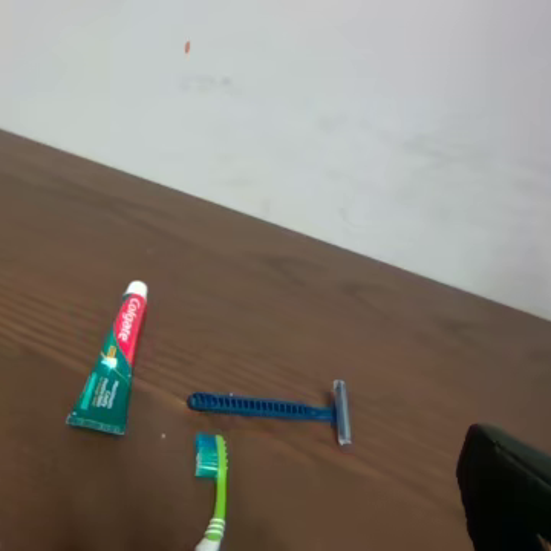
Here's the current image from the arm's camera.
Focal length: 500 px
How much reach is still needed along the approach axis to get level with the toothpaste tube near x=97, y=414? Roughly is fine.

16 centimetres

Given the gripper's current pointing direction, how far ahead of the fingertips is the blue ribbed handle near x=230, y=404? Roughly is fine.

19 centimetres

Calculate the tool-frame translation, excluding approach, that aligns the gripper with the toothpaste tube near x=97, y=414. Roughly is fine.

left 7 centimetres, then down 13 centimetres

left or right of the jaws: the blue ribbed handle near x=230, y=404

right

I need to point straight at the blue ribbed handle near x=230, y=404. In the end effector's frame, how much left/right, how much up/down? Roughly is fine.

right 1 centimetre, down 15 centimetres

